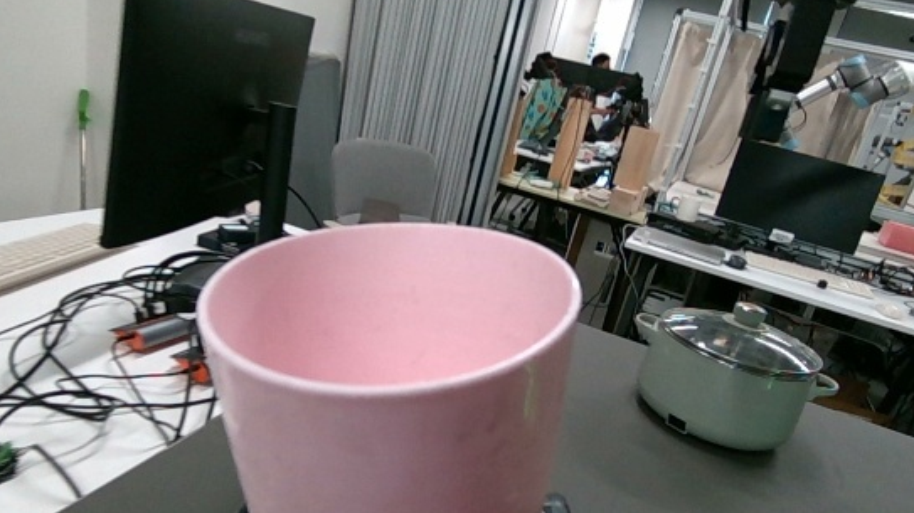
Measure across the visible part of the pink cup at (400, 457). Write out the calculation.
Physical size ≈ 5.6 cm
Edge pixels: (226, 427), (545, 482)
Size in the image = √((545 - 226)² + (482 - 427)²) = 324 px
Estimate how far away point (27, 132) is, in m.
2.23
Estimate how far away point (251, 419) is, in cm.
10.0
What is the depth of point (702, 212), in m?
2.67
